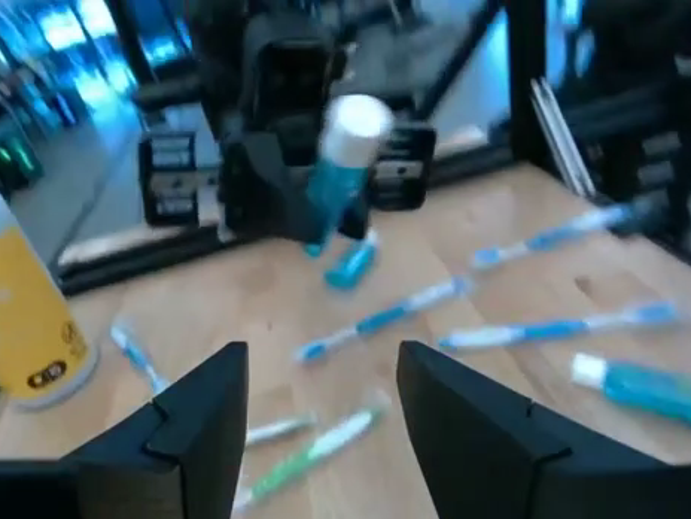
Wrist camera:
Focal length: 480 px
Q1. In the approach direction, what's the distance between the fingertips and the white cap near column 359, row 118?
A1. 9.8 centimetres in the pointing direction.

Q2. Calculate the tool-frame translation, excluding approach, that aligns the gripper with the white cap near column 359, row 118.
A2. The gripper should go 2.2 centimetres right and 4.8 centimetres up.

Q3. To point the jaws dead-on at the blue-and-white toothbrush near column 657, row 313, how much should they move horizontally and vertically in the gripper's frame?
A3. You'd move 29.3 centimetres right and 10.5 centimetres down.

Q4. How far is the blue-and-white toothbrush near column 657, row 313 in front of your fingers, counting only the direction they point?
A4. 25.2 centimetres ahead.

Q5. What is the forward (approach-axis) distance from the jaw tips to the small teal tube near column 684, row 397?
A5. Around 16.9 centimetres to go.

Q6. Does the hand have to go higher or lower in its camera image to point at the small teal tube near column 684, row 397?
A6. In the picture, down.

